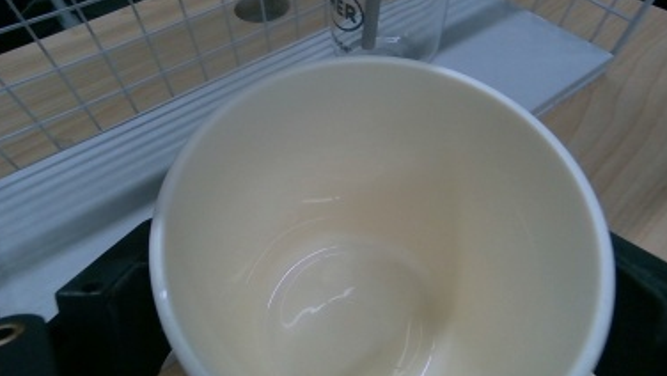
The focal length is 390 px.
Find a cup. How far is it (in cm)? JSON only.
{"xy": [373, 250], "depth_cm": 13.8}
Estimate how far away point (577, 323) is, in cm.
6.6
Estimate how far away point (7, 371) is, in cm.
5.1
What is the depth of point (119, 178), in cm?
22.0
